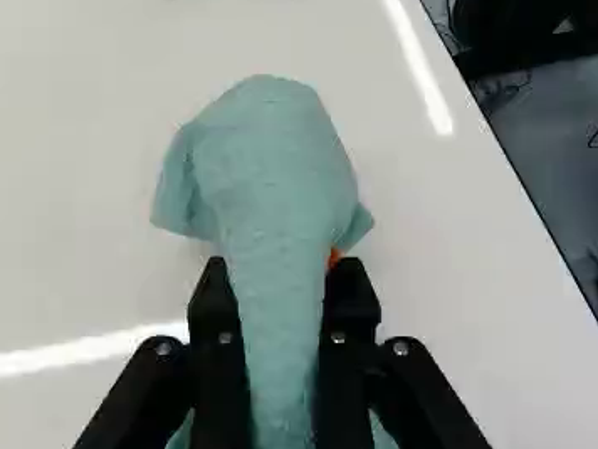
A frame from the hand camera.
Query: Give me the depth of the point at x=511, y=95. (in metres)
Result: Close to 1.217 metres.
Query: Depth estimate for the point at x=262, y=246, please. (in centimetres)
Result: That's 14.1 centimetres.
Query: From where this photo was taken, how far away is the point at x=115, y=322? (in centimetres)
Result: Approximately 24.7 centimetres.
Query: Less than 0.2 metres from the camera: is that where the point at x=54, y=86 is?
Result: No.
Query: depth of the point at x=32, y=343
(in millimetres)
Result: That's 242 millimetres.
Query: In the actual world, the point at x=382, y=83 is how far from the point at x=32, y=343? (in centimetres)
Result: That's roughly 29.6 centimetres.
